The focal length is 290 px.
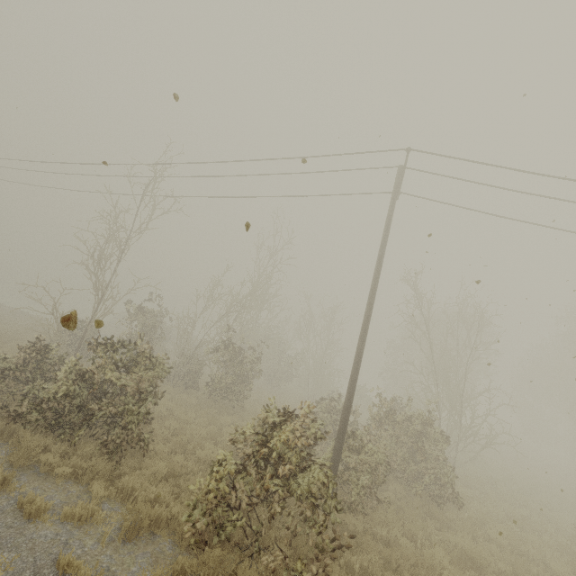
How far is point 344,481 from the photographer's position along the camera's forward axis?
9320mm

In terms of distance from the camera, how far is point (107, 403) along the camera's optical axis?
7.91m

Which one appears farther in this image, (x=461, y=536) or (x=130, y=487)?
(x=461, y=536)

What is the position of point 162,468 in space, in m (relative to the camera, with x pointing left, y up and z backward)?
(3.34, -4.80, -7.66)

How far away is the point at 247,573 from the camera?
4.86 meters

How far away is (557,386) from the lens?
1276 inches

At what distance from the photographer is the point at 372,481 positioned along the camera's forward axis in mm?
9172

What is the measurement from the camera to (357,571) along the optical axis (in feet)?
21.3

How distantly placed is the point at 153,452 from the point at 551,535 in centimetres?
1522

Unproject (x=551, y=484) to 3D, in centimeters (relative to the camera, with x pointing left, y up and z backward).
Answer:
(-1760, -1314, -1925)

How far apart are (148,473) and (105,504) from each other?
1136mm

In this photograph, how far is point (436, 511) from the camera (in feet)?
32.3

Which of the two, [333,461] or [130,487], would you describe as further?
[333,461]

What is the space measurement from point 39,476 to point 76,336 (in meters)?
14.2

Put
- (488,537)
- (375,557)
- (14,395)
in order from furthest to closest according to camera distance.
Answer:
(14,395), (488,537), (375,557)

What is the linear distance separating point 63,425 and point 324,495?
7545 mm

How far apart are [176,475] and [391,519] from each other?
21.0 feet

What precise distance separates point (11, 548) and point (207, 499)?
123 inches

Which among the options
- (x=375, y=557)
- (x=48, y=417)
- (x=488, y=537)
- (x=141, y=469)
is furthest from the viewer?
(x=488, y=537)

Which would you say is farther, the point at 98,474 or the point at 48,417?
the point at 48,417

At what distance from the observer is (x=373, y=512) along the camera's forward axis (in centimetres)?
860

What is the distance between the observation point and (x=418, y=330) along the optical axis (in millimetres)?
34781
